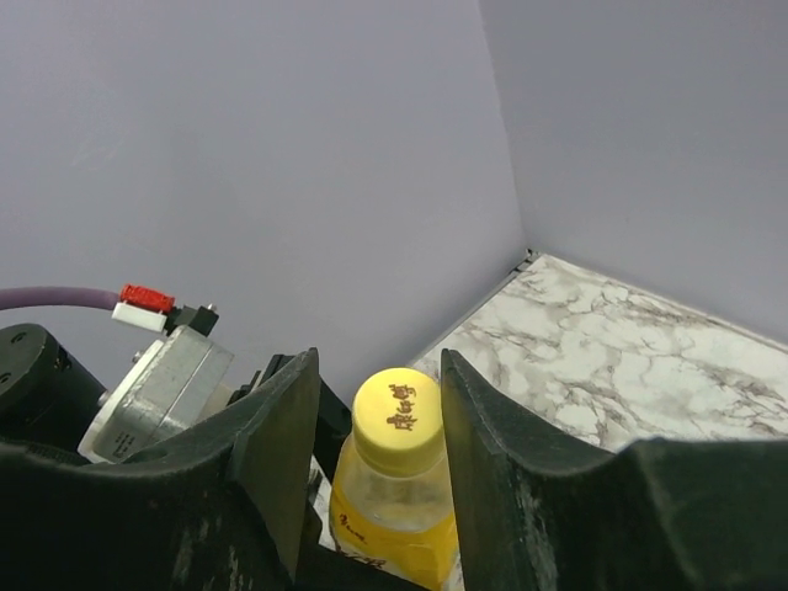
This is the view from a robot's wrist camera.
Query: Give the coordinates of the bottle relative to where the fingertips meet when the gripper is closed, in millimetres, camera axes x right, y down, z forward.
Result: 4, 63, 27
